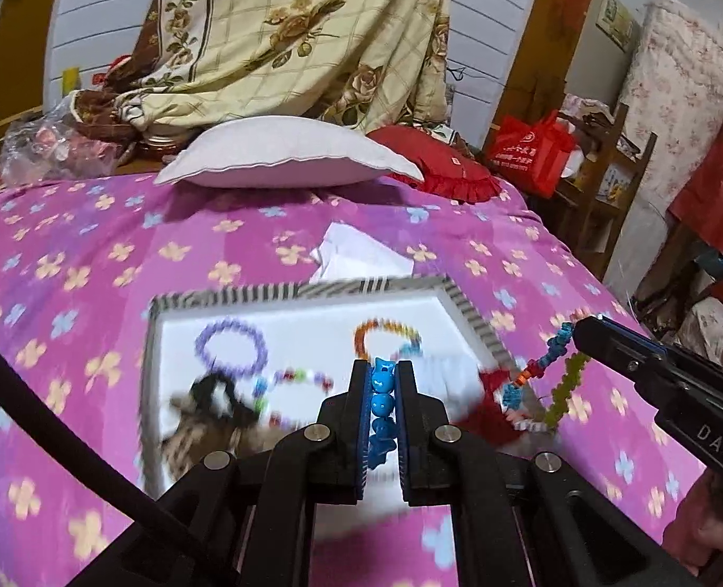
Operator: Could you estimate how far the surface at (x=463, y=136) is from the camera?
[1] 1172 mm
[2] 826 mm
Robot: 1
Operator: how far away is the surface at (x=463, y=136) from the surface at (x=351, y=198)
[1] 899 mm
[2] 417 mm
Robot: 1
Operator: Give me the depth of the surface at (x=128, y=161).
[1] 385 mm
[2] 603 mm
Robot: 2
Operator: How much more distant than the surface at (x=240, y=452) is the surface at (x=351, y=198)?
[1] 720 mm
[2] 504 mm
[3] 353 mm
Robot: 3
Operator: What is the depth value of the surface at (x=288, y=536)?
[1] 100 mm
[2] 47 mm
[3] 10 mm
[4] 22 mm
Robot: 2
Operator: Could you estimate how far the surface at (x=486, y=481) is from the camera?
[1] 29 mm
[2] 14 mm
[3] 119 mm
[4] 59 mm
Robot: 4
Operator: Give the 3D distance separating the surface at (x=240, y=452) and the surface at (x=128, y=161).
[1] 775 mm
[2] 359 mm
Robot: 1
